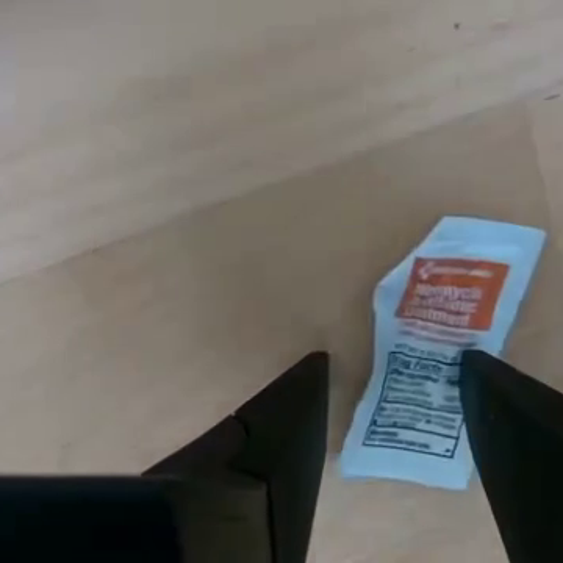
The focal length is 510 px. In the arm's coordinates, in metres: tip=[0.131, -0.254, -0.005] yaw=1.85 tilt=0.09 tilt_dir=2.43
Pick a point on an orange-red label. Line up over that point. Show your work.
Orange-red label: pixel (454, 286)
Where the gripper would land: (391, 369)
Gap right in the image: about 0.013 m
Gap up in the image: about 0.018 m
Image right, in the arm's axes = (cos(yaw), sin(yaw)) = (cos(1.85), sin(1.85)) = (-0.276, 0.961)
Image up, in the arm's axes = (-sin(yaw), cos(yaw)) = (-0.961, -0.276)
Move = gap right * image right + gap up * image up = 0.013 * (-0.276, 0.961) + 0.018 * (-0.961, -0.276) = (-0.021, 0.008) m
Target = tip + move = (0.131, -0.254) + (-0.021, 0.008) = (0.110, -0.246) m
Length of the move = sqrt((-0.021)^2 + 0.008^2) = 0.022 m
Already lined up (within 0.02 m)? 0.022 >= 0.02, so no
